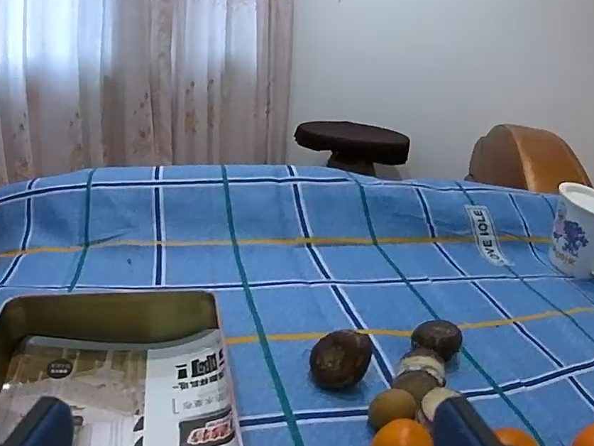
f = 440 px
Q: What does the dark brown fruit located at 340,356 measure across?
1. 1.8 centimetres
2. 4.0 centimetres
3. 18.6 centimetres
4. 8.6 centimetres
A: 2
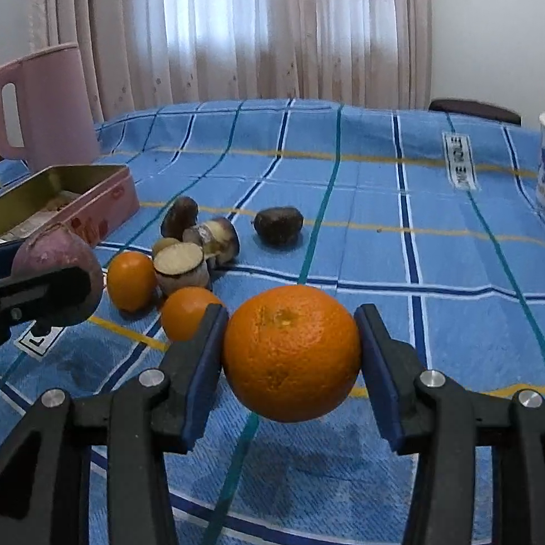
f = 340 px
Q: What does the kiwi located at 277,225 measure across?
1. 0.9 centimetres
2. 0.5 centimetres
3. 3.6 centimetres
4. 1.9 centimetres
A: 3
